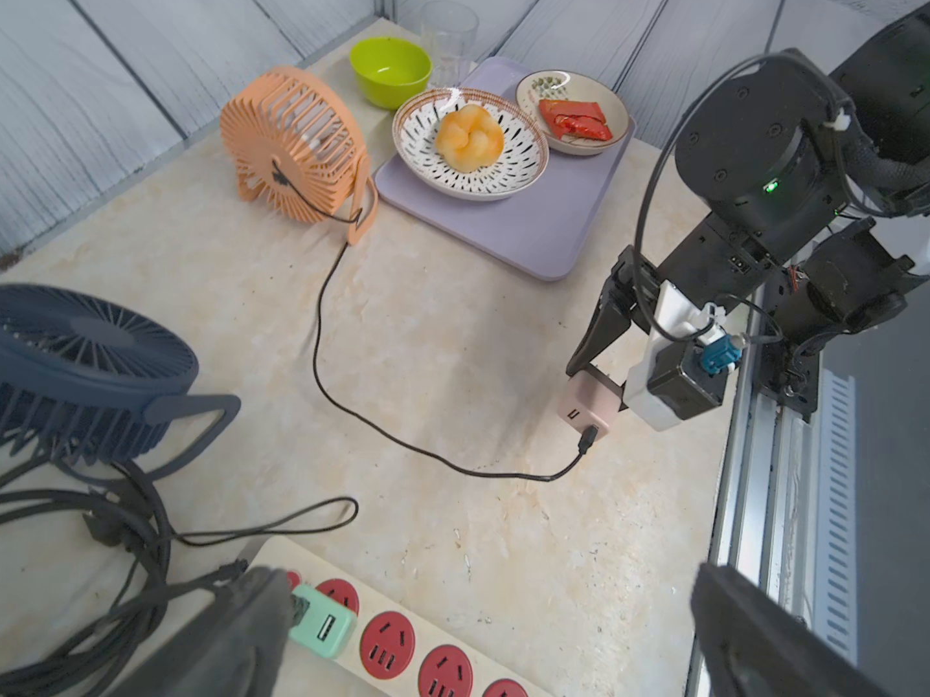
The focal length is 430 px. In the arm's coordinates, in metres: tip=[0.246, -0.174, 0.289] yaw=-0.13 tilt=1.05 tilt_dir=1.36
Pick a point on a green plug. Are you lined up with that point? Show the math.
Green plug: pixel (322, 628)
Spot straight below the gripper: (424, 614)
Offset right in the image ~ -0.061 m
Offset up in the image ~ -0.008 m
Image right, in the arm's axes = (cos(yaw), sin(yaw)) = (cos(-0.13), sin(-0.13)) = (0.992, -0.130)
Image up, in the arm's axes = (-sin(yaw), cos(yaw)) = (0.130, 0.992)
Move = offset right * image right + offset up * image up = -0.061 * (0.992, -0.130) + (-0.008) * (0.130, 0.992) = (-0.062, 0.000) m
Goal = tip + move = (0.246, -0.174) + (-0.062, 0.000) = (0.184, -0.174) m
Length of the move = sqrt((-0.062)**2 + 0.000**2) = 0.062 m
Lined up (within 0.02 m)? 0.062 >= 0.02, so no
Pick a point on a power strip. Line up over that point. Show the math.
Power strip: pixel (421, 660)
Spot straight below the gripper: (424, 614)
Offset right in the image ~ -0.001 m
Offset up in the image ~ -0.024 m
Image right, in the arm's axes = (cos(yaw), sin(yaw)) = (cos(-0.13), sin(-0.13)) = (0.992, -0.130)
Image up, in the arm's axes = (-sin(yaw), cos(yaw)) = (0.130, 0.992)
Move = offset right * image right + offset up * image up = -0.001 * (0.992, -0.130) + (-0.024) * (0.130, 0.992) = (-0.004, -0.024) m
Goal = tip + move = (0.246, -0.174) + (-0.004, -0.024) = (0.242, -0.198) m
Length of the move = sqrt((-0.004)**2 + (-0.024)**2) = 0.024 m
Lined up to begin with (within 0.02 m)? 0.024 >= 0.02, so no
